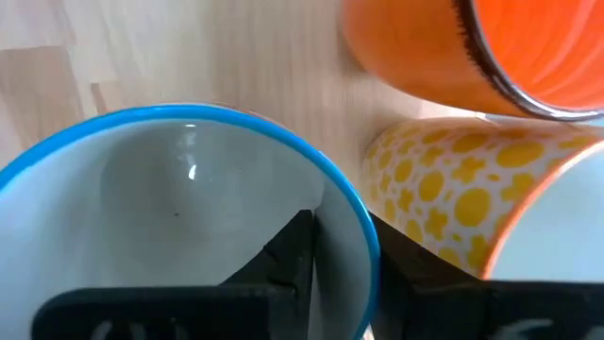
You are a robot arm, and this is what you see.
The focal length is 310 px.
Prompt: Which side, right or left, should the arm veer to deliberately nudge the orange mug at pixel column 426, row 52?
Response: right

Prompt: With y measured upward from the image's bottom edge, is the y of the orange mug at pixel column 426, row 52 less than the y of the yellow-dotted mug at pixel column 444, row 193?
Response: no

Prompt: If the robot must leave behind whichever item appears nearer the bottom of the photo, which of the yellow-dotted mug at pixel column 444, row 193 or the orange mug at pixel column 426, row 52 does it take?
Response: the orange mug

